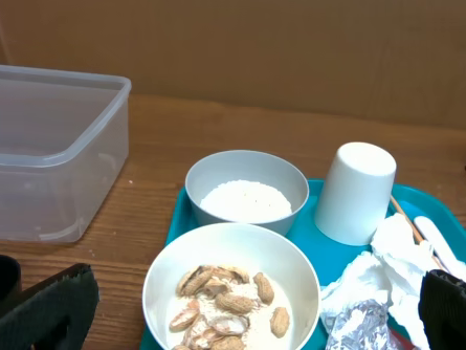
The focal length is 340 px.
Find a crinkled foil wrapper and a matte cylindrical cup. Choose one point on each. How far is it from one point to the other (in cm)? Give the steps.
Crinkled foil wrapper: at (357, 328), depth: about 23.3 cm
Matte cylindrical cup: at (350, 213), depth: about 32.4 cm
Gap in the image plane: about 6.9 cm
Depth gap = 32.4 - 23.3 = 9.1 cm
Total distance = sqrt(gap in the image plane^2 + depth gap^2) = sqrt(6.9^2 + 9.1^2) = 11.4 cm
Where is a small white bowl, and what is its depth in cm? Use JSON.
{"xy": [236, 244], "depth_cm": 28.3}
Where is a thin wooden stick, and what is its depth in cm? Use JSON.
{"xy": [416, 233], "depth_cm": 33.9}
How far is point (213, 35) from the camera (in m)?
0.552
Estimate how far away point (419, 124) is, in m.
0.623
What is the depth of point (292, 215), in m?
0.304
